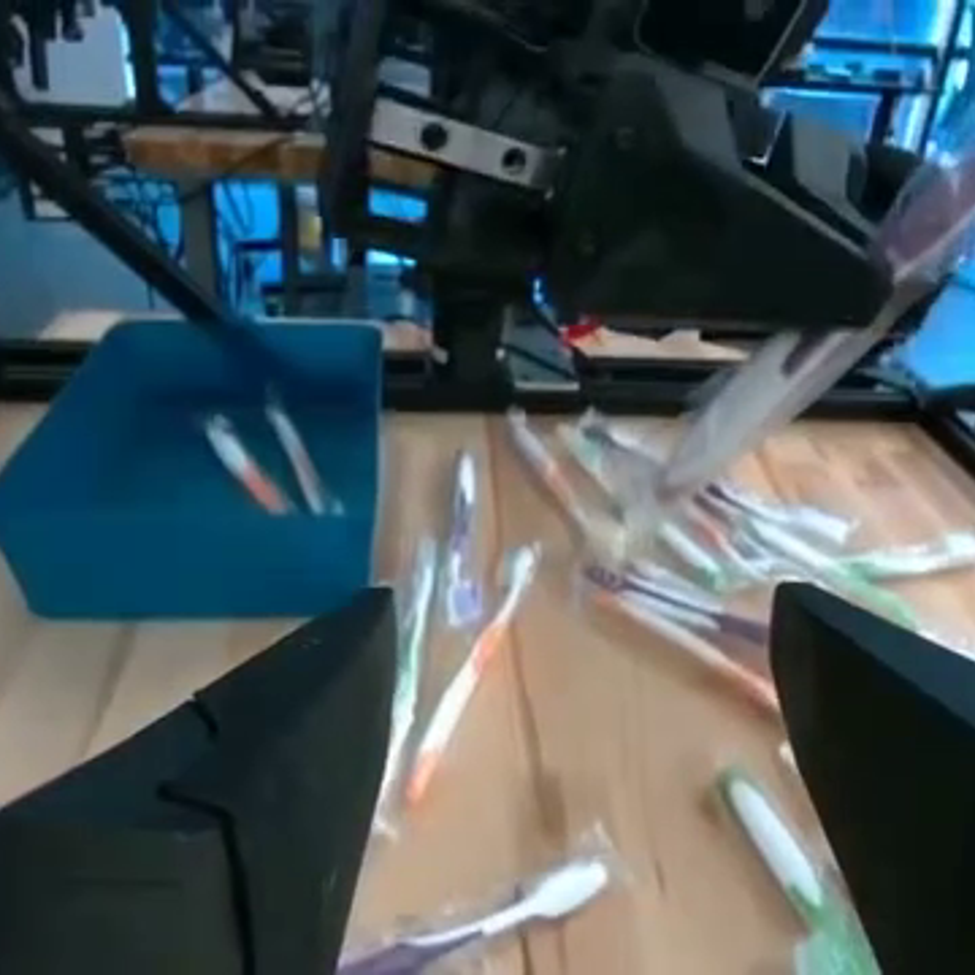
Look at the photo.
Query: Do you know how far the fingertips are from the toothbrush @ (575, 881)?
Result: roughly 25.0 centimetres
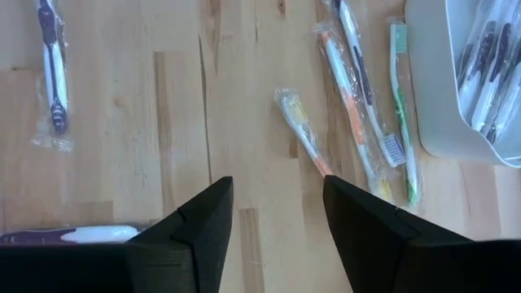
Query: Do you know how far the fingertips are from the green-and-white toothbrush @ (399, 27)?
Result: roughly 24.9 centimetres
